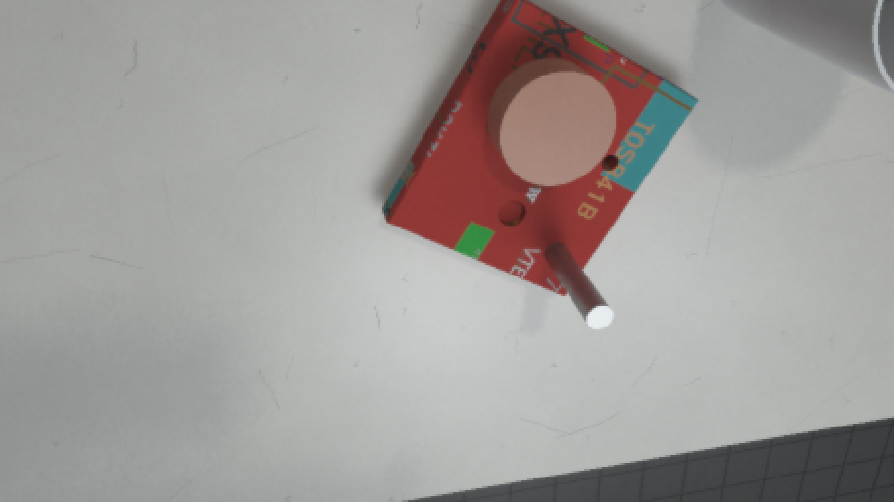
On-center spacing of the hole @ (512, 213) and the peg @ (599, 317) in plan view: 2 centimeters
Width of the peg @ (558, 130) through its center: 3 centimeters
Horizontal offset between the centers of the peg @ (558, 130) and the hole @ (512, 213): 3 centimeters
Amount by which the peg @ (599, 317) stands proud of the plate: 4 centimeters
